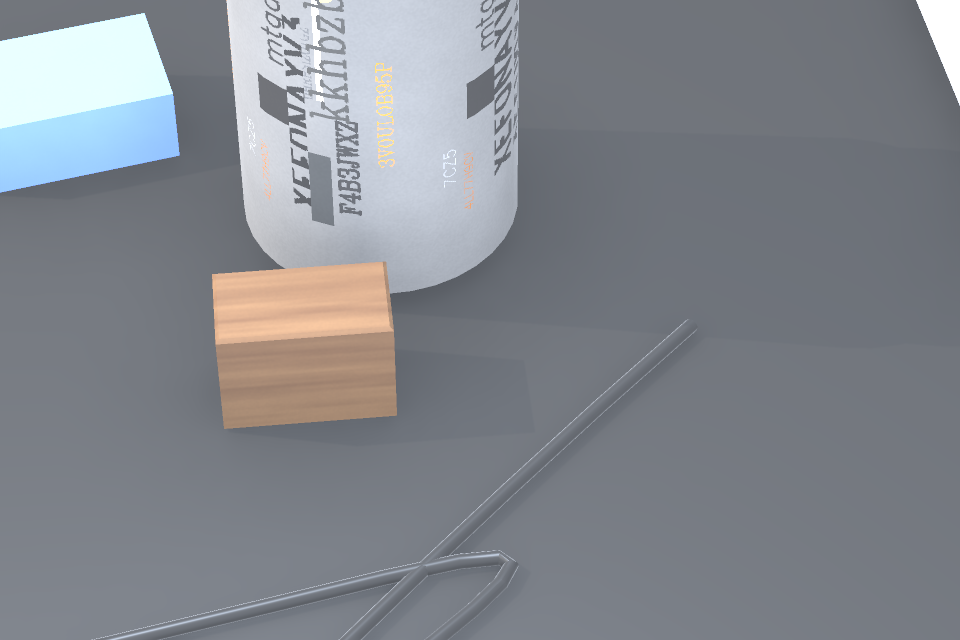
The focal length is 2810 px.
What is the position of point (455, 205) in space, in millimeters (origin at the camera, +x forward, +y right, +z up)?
(680, -6, 28)

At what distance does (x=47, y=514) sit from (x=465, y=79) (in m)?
0.140

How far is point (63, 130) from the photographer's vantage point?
72.1 cm

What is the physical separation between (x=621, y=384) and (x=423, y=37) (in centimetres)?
10.0

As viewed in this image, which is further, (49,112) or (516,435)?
(49,112)

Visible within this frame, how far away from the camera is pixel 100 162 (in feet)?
2.401

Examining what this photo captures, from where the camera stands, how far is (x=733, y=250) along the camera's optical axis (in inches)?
28.06

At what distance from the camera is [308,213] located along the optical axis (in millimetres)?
680

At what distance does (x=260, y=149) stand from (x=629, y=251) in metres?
0.100

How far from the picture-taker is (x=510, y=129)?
686 mm

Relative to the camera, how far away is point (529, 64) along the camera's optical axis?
76.4 centimetres

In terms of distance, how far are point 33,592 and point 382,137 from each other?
0.132m

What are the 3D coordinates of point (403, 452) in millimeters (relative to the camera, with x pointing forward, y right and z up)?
(665, -18, -31)

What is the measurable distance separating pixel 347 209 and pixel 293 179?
15mm

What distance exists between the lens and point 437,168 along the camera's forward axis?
669mm

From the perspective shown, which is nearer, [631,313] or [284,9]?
[284,9]

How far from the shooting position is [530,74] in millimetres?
761

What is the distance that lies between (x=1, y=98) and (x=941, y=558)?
0.266m

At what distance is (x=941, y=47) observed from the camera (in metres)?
0.763

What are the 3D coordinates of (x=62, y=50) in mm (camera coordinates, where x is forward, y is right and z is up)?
(735, -109, 71)
